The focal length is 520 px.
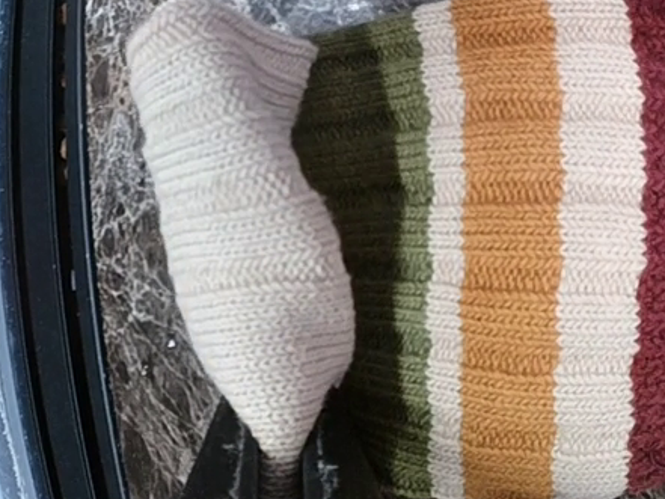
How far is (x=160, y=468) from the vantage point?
12.6cm

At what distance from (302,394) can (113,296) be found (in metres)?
0.083

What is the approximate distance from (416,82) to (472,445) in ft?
0.188

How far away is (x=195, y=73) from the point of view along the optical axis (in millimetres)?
66

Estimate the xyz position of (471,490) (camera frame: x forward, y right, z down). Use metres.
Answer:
(0.077, 0.023, 0.039)

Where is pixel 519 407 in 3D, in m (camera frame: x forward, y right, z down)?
(0.071, 0.028, 0.023)

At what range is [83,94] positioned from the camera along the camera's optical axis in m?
0.136

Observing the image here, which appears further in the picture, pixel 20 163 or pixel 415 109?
pixel 20 163

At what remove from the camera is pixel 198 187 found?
0.070 metres

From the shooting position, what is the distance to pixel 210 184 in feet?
0.226

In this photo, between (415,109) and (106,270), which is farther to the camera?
(106,270)

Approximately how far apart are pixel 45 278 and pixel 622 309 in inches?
6.08

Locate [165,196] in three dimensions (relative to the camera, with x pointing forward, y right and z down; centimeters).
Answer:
(7.4, -2.5, -0.8)

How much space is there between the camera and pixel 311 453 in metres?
0.065

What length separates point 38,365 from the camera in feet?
0.498

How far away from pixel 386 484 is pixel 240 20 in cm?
8.1

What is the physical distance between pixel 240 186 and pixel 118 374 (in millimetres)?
90

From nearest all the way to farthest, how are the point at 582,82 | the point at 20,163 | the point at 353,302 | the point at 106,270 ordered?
the point at 582,82, the point at 353,302, the point at 106,270, the point at 20,163

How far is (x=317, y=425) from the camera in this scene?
0.223 ft

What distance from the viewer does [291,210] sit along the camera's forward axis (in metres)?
0.070

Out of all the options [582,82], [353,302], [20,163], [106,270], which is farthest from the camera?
[20,163]

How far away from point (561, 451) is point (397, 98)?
6.0 centimetres

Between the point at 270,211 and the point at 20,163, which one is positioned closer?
the point at 270,211
